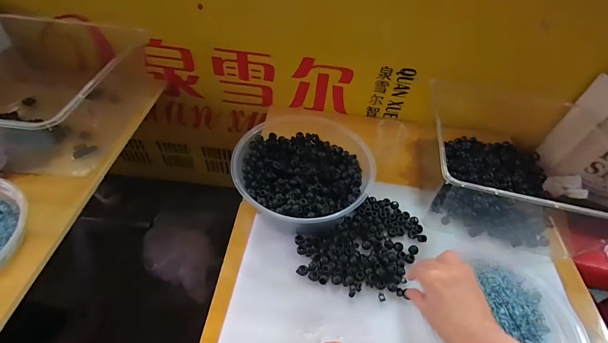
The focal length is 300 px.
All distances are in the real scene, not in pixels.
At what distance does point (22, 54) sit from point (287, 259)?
812 millimetres

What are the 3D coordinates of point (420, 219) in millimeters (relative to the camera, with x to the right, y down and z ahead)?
(222, 91, 562)

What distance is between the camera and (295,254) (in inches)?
19.91

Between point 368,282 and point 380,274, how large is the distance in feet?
0.08

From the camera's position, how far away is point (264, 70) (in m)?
0.72

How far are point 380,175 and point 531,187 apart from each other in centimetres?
30.7

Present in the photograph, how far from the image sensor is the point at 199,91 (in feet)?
2.61

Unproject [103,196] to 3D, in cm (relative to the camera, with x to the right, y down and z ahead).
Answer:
(-87.6, 10.9, 128.7)

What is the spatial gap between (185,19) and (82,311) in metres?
0.88

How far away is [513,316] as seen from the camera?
0.43 metres

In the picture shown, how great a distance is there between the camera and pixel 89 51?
745 millimetres

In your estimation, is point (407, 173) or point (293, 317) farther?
point (407, 173)

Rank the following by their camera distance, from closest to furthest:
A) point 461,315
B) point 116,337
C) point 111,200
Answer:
point 461,315
point 116,337
point 111,200

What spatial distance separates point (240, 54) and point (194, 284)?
25.65 inches

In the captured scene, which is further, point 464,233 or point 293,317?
point 464,233

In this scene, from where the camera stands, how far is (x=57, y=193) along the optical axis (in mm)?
541

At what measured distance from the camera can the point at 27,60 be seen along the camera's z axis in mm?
731

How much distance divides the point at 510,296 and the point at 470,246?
10.3 centimetres

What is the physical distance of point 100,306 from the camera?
2.956 ft

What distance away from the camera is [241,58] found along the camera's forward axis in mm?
707

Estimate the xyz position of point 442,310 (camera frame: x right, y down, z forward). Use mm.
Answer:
(164, 165, 352)

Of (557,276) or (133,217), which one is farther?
(133,217)

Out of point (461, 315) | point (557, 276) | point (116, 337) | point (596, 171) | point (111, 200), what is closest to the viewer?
point (461, 315)
